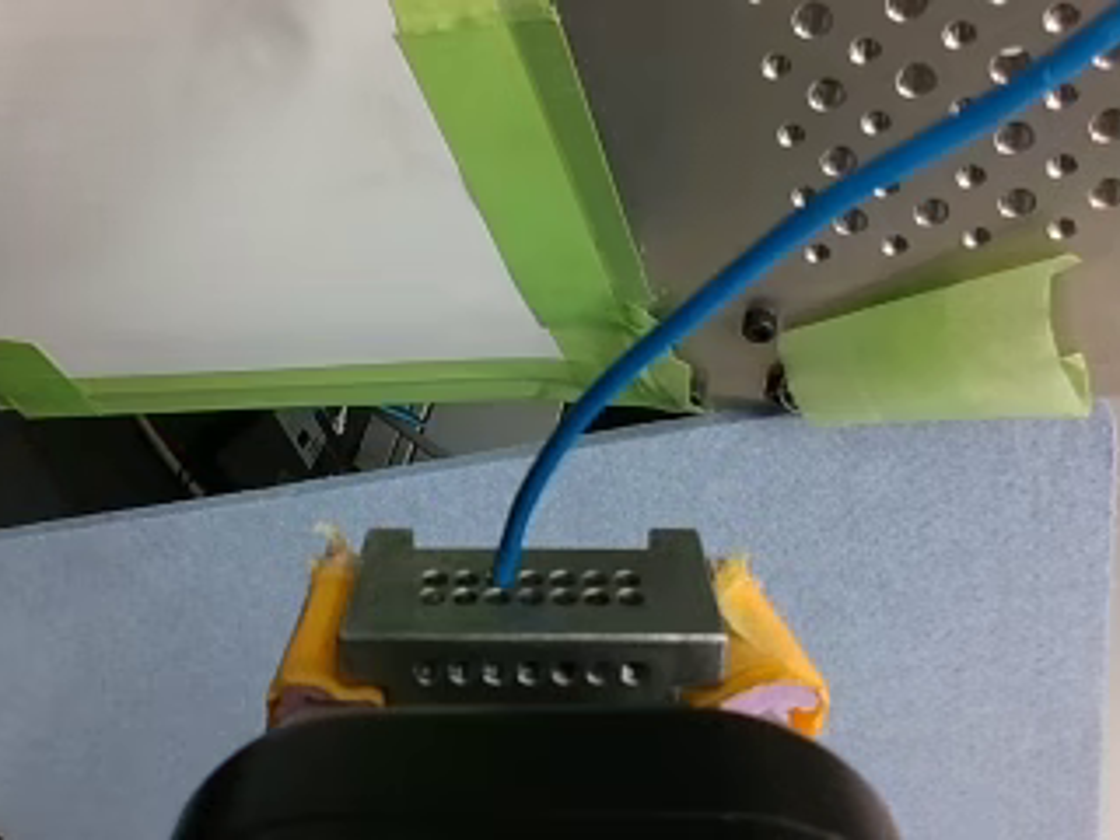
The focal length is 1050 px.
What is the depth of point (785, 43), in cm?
24.5
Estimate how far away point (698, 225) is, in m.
0.297
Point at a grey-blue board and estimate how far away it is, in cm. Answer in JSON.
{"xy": [40, 659], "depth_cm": 50.3}
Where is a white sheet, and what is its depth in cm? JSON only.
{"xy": [176, 162], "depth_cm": 34.0}
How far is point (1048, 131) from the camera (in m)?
0.247
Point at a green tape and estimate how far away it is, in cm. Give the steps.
Position in the image: (943, 355)
Opposite edges: (786, 365), (1054, 337)
Span in the image = √((1054 − 786)² + (365 − 337)²) = 269 px
Physical span ≈ 7.4 cm
Depth = focal length × physical span ÷ span in the image = 1050 × 7.4 ÷ 269 = 28.9 cm
